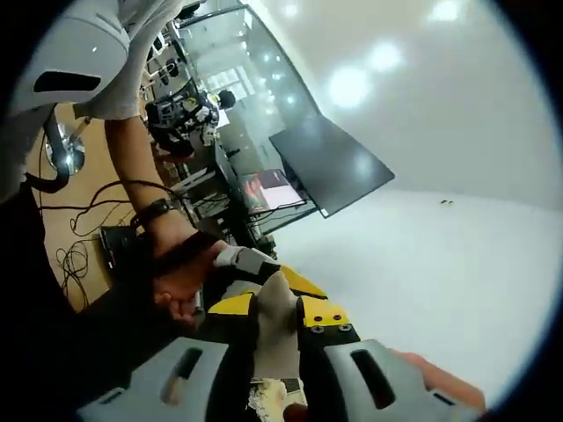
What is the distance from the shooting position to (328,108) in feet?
7.584

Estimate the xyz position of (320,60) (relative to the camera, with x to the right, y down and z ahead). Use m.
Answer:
(0.546, -1.976, 1.813)

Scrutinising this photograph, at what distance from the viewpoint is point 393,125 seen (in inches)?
58.36

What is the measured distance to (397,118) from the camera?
1387 mm

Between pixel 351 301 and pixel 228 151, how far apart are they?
2204 mm

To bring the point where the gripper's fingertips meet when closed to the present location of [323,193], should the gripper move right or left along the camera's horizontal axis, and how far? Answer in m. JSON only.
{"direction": "right", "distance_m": 0.159}

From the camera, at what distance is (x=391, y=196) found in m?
1.820

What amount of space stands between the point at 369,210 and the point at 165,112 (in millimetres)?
2180

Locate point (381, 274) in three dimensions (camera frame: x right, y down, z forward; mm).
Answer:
(577, 364, 893)

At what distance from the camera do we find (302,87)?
94.39 inches

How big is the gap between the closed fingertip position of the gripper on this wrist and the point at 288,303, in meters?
0.024

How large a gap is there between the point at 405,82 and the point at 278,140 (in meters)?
1.360

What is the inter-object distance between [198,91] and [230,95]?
0.349 m

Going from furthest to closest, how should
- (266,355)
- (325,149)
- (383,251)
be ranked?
1. (383,251)
2. (325,149)
3. (266,355)

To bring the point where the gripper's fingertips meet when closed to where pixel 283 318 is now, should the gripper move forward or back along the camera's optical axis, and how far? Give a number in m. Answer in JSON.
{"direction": "back", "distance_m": 0.030}

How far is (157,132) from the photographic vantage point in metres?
1.264

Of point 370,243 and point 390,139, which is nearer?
point 370,243

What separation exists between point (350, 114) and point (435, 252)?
1.904 m

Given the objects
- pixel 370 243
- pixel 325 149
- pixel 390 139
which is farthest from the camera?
pixel 390 139

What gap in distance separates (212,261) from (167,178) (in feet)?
6.593

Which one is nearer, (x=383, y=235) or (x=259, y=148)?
(x=383, y=235)

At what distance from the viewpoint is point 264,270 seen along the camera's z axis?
192 millimetres

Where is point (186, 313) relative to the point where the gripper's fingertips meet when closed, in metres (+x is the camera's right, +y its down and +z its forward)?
(-0.126, 0.073, 0.058)

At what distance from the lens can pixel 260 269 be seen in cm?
19.4

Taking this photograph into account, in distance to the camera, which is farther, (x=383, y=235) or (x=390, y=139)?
(x=390, y=139)

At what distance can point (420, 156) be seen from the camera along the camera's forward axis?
1.334 m

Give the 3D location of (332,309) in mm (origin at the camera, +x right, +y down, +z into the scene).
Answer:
(29, 54, 88)
